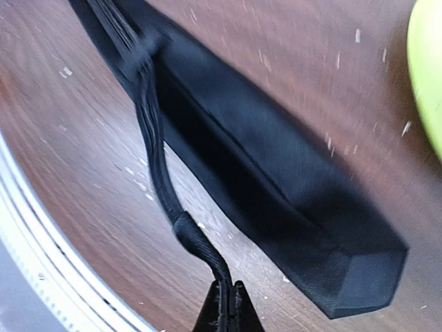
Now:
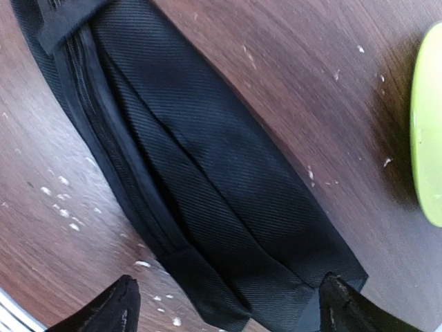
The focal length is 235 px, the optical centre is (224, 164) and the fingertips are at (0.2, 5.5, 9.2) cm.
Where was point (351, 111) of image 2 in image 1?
[357, 87]
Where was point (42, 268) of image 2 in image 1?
[121, 235]
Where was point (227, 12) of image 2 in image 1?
[245, 35]
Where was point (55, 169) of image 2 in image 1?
[136, 154]
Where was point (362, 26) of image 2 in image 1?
[355, 21]
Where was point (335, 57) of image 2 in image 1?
[335, 51]
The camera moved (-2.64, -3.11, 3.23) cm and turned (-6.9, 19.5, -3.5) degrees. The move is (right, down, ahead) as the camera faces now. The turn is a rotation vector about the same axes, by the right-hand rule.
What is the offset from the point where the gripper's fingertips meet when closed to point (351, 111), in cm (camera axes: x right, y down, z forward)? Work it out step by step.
Match in image 1: (357, 87)
Lens distortion: too large to triangulate
Depth by eye ≈ 10.9 cm
Right of the camera ≈ 6.7 cm
Down from the camera ≈ -2.8 cm
Offset = (right, down, depth) - fingertips = (6.7, -2.8, 10.9) - (0.2, 5.5, 9.2) = (6.5, -8.3, 1.7) cm
Between the fingers? no
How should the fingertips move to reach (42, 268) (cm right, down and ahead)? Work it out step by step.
Match in image 1: (121, 235)
Lens distortion: too large to triangulate
Depth by eye ≈ 10.0 cm
Right of the camera ≈ -10.7 cm
Down from the camera ≈ 6.1 cm
Offset = (right, down, depth) - fingertips = (-10.7, 6.1, 10.0) - (0.2, 5.5, 9.2) = (-10.9, 0.6, 0.8) cm
Between the fingers? no
